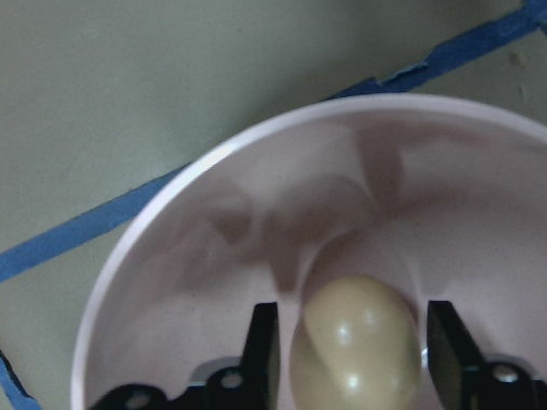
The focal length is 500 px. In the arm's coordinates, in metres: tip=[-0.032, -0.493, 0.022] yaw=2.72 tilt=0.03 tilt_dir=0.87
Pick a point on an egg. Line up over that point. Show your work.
Egg: pixel (354, 357)
Spot straight below the gripper: (351, 332)
Error right in the image: about 0.000 m
Error up in the image: about 0.000 m
Image right, in the arm's axes = (cos(yaw), sin(yaw)) = (cos(2.72), sin(2.72)) = (-0.912, 0.409)
Image up, in the arm's axes = (-sin(yaw), cos(yaw)) = (-0.409, -0.912)
Move = error right * image right + error up * image up = 0.000 * (-0.912, 0.409) + 0.000 * (-0.409, -0.912) = (0.000, 0.000) m
Target = tip + move = (-0.032, -0.493) + (0.000, 0.000) = (-0.032, -0.493) m
Distance to move = sqrt(0.000^2 + 0.000^2) = 0.000 m
Already lined up (within 0.02 m)? 0.000 < 0.02, so yes
